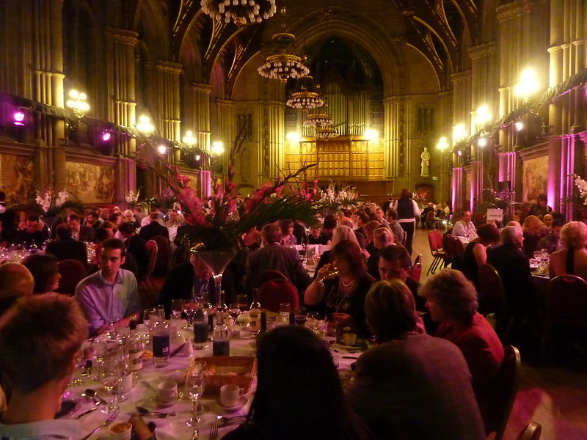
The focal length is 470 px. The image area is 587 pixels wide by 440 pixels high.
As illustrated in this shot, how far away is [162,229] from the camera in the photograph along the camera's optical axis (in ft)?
26.9

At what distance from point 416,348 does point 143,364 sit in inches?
59.4

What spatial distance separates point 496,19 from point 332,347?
15653mm

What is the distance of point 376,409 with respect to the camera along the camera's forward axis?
1611mm

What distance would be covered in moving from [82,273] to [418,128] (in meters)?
20.7

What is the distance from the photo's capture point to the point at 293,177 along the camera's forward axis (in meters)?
3.06

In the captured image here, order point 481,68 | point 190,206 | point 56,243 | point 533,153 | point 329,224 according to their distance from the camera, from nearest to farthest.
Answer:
point 190,206 → point 56,243 → point 329,224 → point 533,153 → point 481,68

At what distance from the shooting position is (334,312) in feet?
11.3

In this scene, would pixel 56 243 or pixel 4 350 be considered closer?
pixel 4 350

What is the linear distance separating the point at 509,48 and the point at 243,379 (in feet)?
43.6

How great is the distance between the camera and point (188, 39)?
20.1 meters

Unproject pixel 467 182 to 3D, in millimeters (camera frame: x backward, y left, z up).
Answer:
(-17750, -6625, 1437)

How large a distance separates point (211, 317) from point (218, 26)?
787 inches

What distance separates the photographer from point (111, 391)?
204cm

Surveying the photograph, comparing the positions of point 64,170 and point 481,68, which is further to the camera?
point 481,68

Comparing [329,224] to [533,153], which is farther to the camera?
[533,153]

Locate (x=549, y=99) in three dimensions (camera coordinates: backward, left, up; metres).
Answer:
(-9.14, -5.01, 2.36)

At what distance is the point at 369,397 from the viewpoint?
64.1 inches

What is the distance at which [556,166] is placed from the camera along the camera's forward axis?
366 inches

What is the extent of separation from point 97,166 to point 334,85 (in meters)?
14.3

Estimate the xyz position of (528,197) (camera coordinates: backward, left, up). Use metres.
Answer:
(-11.34, -5.71, 0.54)

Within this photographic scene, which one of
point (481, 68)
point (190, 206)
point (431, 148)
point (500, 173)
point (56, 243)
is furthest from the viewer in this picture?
point (431, 148)

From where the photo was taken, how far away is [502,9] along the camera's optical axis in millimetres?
12156
